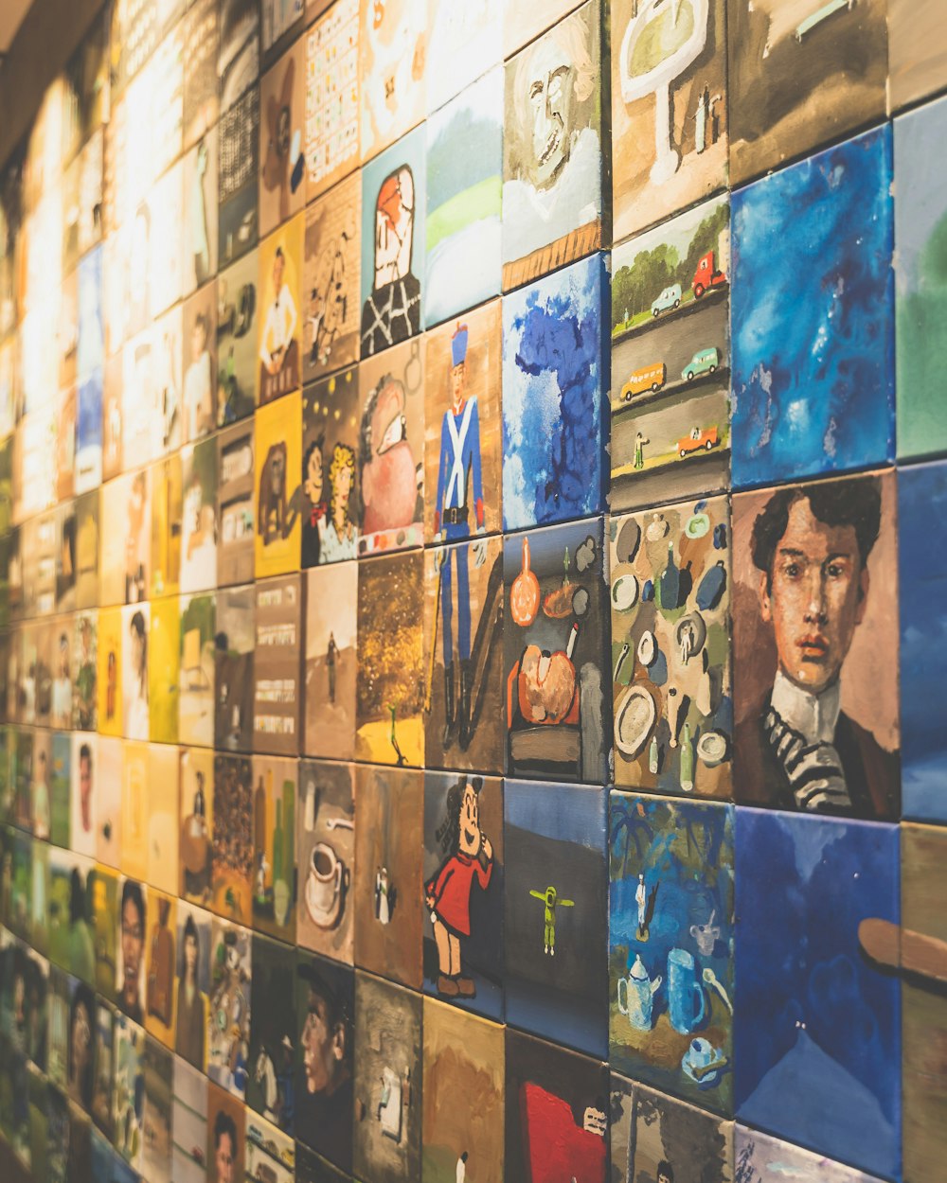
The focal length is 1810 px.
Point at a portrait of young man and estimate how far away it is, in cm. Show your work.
Position in the image: (814, 651)
Edges: (812, 485), (817, 812)
Size in pixels = √((817 - 812)² + (812 - 485)²) = 327 px
Actual size ≈ 19.9 cm
Depth = focal length × actual size / size in pixels = 1810 × 19.9 / 327 = 110.1 cm
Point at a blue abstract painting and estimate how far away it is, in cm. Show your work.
Position in the image: (812, 315)
Edges: (798, 474), (830, 148)
Size in pixels = √((830 - 798)² + (474 - 148)²) = 328 px
Actual size ≈ 20.1 cm
Depth = focal length × actual size / size in pixels = 1810 × 20.1 / 328 = 110.9 cm
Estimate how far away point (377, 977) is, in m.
1.542
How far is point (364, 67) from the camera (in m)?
1.615
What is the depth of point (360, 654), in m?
1.596
